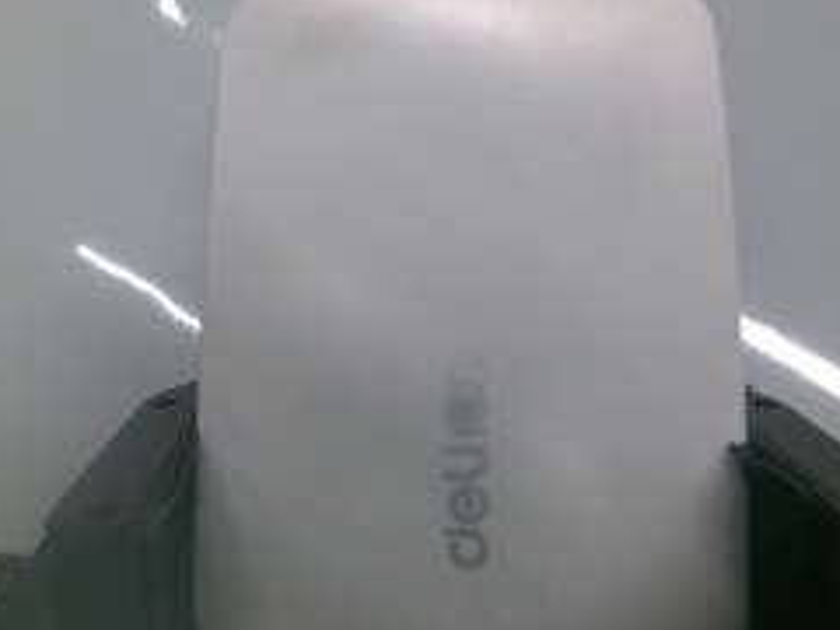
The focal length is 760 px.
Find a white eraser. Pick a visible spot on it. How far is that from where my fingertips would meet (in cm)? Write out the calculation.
Where the fingertips would meet: at (443, 428), depth ~ 11.2 cm
White eraser: at (474, 421), depth ~ 7.6 cm
Forward = object depth - fingertip depth = 7.6 - 11.2 = -3.6 cm
Right of the fingertips ~ 0.0 cm
Down from the fingertips ~ -0.3 cm
Total distance = sqrt(forward**2 + right**2 + down**2) = sqrt((-3.6)**2 + 0.0**2 + (-0.3)**2) = 3.6 cm
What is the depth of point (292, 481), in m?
0.077
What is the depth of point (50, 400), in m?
0.146
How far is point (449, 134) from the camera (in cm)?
8.2
